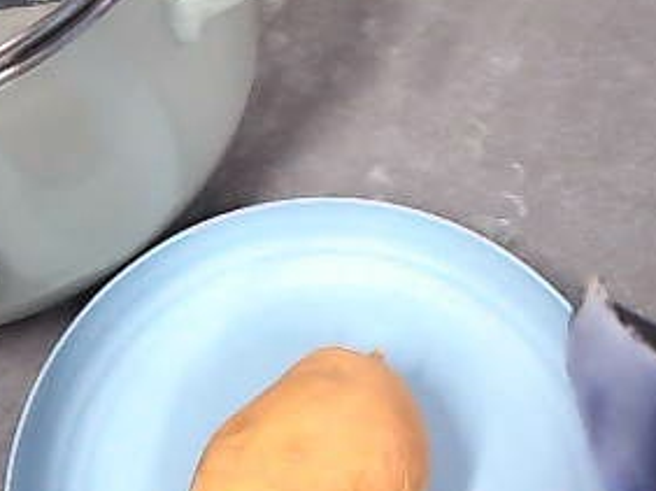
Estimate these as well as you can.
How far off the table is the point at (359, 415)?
Approx. 2.2 in
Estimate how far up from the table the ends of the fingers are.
Approx. 9.2 in
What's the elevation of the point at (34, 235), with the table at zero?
Approx. 2.6 in
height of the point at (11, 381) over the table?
Approx. 0.0 in
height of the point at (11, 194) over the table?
Approx. 3.5 in
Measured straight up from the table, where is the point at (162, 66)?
Approx. 3.8 in
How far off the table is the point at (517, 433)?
Approx. 0.0 in
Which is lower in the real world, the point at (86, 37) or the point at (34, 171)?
The point at (34, 171)
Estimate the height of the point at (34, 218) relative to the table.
Approx. 3.0 in
